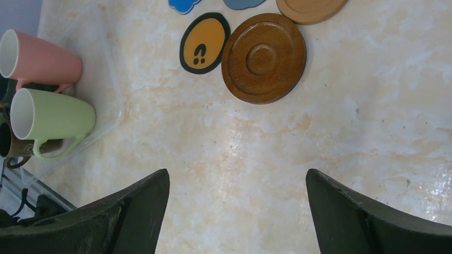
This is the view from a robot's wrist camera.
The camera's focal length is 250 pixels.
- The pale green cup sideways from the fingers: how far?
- left 30.1 cm
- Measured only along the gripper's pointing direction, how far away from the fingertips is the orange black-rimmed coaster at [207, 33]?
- 26.1 cm
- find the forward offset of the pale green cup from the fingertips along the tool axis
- 20.0 cm
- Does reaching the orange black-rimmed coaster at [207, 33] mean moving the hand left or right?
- left
